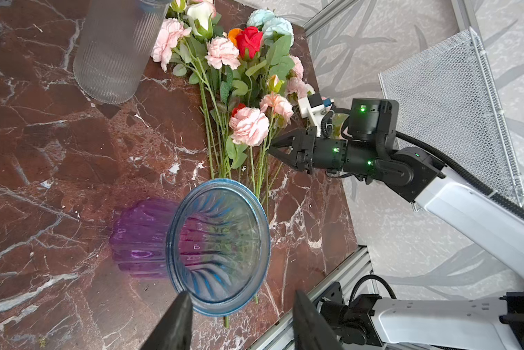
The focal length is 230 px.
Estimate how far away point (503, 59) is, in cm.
51.3
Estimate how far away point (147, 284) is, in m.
0.35
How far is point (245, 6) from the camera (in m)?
0.61
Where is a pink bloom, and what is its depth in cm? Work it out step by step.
Location: (248, 123)
Edges: (229, 124), (268, 129)
Apparent span = sqrt((268 - 229)^2 + (129 - 124)^2) = 39 px
Actual span ≈ 7.6 cm
Distance = focal length * actual span / apparent span = 230 * 7.6 / 39 = 44.8 cm
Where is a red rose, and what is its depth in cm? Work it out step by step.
Location: (248, 39)
Edges: (236, 39), (260, 45)
Apparent span = sqrt((260 - 236)^2 + (45 - 39)^2) = 25 px
Actual span ≈ 5.1 cm
Distance = focal length * actual span / apparent span = 230 * 5.1 / 25 = 46.9 cm
